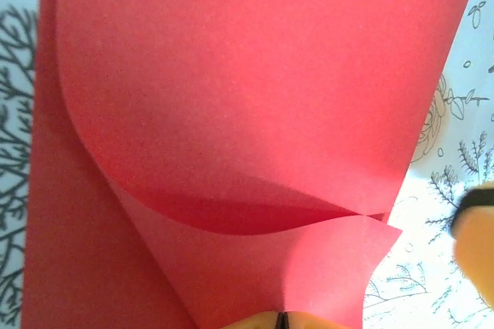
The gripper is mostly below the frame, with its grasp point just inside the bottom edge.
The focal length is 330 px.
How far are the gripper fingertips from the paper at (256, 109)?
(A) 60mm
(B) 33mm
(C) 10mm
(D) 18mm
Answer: (A)
